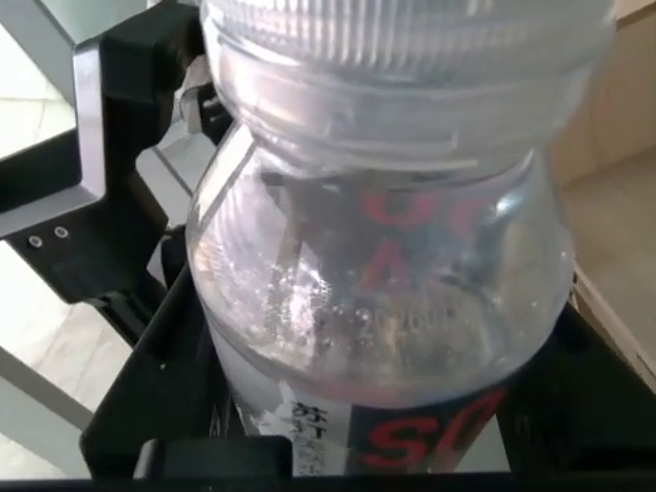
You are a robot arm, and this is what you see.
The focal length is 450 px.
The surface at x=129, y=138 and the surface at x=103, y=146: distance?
1.3 cm
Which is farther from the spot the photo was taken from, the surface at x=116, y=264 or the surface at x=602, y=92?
the surface at x=602, y=92
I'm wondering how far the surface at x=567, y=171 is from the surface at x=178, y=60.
79.3 cm
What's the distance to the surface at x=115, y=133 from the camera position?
21.9 cm
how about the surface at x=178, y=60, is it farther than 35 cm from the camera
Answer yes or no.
no
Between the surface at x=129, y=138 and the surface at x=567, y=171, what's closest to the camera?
the surface at x=129, y=138
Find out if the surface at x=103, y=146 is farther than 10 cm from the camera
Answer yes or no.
yes
